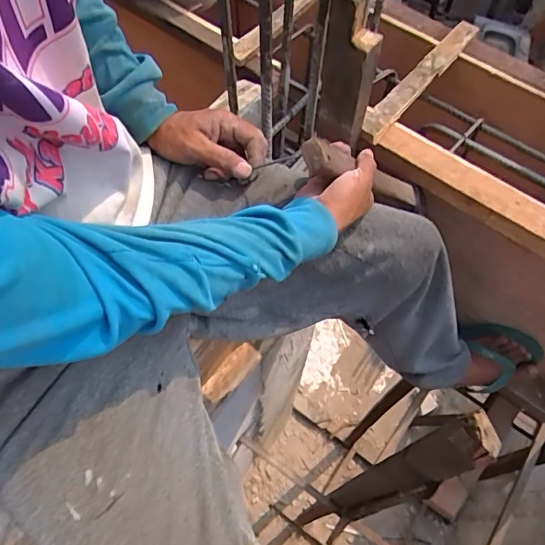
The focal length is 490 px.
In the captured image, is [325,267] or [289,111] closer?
[325,267]

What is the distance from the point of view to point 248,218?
452 mm

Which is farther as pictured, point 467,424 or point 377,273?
point 467,424

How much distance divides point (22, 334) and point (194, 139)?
0.28 metres

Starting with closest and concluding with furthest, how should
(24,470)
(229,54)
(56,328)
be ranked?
1. (56,328)
2. (24,470)
3. (229,54)

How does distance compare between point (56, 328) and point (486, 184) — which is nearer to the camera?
point (56, 328)

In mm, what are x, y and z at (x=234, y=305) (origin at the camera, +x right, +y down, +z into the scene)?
(-44, 39, 571)

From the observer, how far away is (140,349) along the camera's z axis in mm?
461

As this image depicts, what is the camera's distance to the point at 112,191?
0.40 metres

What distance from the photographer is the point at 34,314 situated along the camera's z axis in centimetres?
29.6

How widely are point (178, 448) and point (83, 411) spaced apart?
93mm

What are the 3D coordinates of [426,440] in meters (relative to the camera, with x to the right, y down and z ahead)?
(0.277, 0.301, 0.862)

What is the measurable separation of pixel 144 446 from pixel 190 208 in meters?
0.24

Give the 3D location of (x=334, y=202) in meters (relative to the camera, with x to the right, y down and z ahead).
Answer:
(0.064, -0.071, 0.499)

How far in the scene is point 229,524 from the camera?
0.45m

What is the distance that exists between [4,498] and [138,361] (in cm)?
15.6

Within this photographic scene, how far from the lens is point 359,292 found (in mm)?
586

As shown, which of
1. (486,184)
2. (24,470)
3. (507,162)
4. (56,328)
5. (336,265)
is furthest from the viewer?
(507,162)

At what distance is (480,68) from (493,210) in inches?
12.83

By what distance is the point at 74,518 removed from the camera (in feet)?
1.32

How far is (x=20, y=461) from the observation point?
0.42 metres

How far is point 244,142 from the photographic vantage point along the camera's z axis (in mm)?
517

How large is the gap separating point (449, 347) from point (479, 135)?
1.240ft
